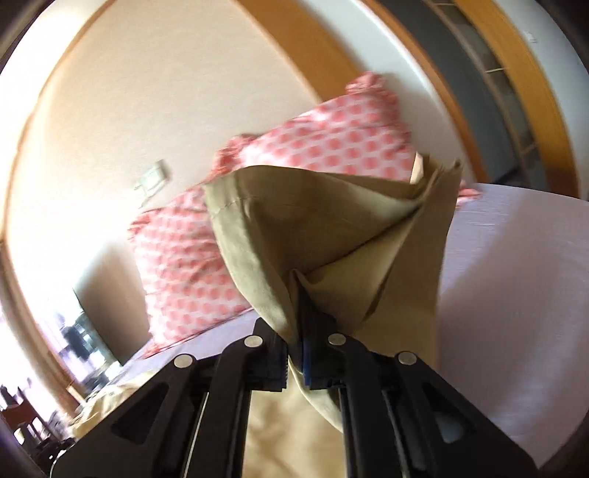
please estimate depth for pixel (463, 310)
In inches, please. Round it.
7 inches.
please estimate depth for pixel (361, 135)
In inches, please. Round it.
16 inches.
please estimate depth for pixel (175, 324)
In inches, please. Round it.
20 inches.
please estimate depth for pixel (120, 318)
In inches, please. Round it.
32 inches.
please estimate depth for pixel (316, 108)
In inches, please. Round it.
17 inches.
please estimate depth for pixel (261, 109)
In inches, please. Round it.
22 inches.
